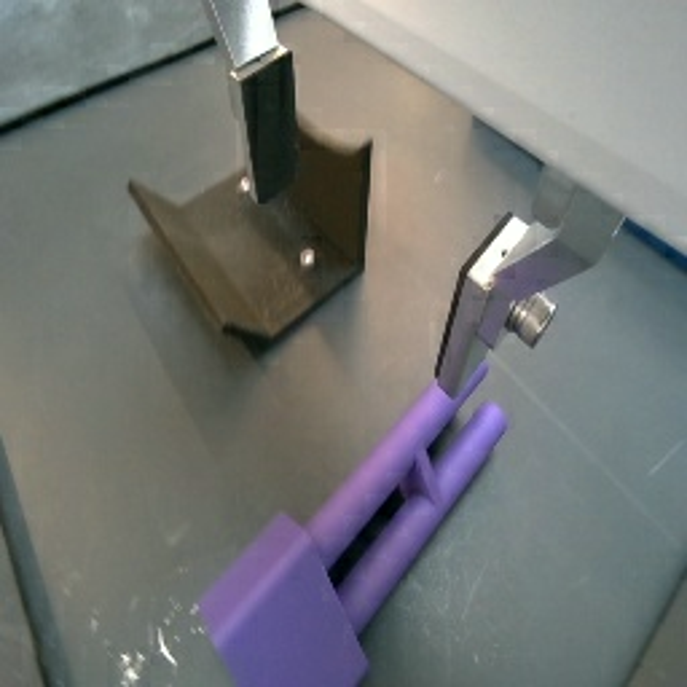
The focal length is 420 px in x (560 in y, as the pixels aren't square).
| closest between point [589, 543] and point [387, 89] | point [589, 543] |
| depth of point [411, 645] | 0.183 metres |
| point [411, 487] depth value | 0.191 metres |
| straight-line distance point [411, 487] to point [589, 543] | 0.094 metres |
